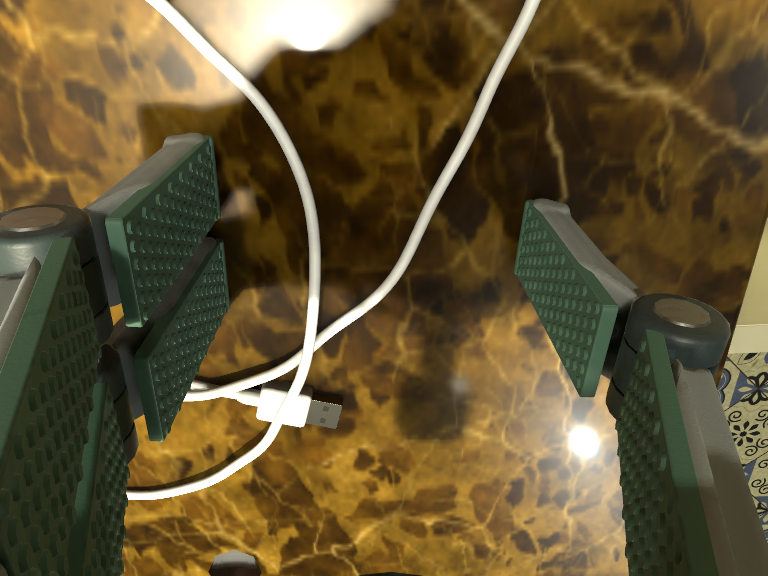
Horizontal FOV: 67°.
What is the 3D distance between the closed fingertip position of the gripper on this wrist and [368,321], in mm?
41

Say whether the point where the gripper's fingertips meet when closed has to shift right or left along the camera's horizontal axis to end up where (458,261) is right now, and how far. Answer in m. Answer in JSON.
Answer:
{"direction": "right", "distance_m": 0.029}

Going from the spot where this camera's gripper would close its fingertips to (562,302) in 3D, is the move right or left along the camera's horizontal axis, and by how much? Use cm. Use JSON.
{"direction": "right", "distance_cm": 5.0}

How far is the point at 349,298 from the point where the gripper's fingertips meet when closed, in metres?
0.034

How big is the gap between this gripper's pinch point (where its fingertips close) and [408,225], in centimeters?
2.3

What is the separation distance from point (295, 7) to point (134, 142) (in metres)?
0.064

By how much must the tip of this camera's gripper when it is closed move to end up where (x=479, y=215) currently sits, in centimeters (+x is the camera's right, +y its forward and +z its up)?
(3.5, 1.5, 1.4)

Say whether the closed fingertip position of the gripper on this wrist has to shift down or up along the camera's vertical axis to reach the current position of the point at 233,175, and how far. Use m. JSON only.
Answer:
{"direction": "up", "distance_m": 0.026}

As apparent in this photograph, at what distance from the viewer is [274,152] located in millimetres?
180

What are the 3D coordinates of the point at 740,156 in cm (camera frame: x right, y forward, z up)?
(11.2, 18.3, 4.1)

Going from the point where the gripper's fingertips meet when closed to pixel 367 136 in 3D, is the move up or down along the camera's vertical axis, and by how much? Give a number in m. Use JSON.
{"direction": "up", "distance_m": 0.037}

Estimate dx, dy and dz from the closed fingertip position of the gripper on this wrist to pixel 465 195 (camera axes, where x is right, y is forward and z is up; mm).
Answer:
(30, 12, 20)

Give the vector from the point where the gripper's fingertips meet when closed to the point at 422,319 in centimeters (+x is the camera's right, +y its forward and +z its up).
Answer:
(1.8, 3.4, -2.1)

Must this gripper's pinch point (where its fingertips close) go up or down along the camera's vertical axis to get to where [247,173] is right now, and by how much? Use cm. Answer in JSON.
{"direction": "up", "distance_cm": 2.7}

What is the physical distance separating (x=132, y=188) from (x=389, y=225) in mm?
84

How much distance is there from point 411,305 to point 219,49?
0.102m

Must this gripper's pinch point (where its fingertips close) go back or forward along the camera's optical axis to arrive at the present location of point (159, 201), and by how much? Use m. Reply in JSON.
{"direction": "back", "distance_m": 0.041}

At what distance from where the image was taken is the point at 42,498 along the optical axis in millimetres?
70

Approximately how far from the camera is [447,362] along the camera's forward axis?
219 millimetres

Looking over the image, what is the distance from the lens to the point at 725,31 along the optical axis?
16.5 cm
